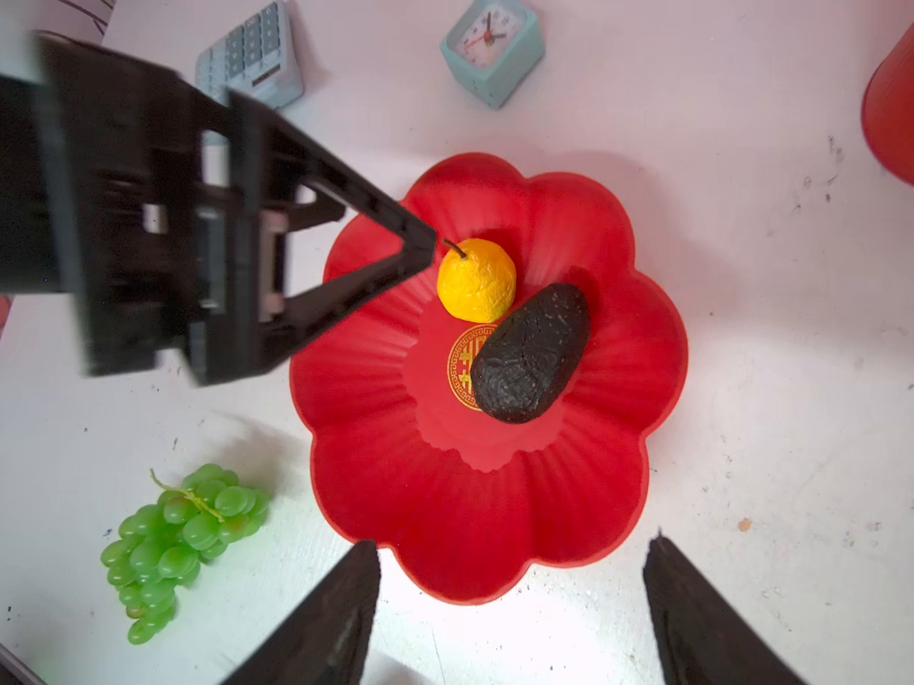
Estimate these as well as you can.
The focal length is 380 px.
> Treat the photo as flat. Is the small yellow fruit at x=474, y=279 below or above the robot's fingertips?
Above.
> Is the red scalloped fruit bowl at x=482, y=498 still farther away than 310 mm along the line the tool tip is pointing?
No.
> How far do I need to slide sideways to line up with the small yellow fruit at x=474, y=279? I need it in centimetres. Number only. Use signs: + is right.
-2.2
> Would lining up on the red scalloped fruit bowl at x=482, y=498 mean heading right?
No.
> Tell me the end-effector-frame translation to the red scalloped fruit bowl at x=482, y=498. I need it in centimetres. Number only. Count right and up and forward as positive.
-1.9, -11.9, 12.6
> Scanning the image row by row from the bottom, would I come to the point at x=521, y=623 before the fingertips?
Yes.
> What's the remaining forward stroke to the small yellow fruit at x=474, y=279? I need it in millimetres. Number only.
167
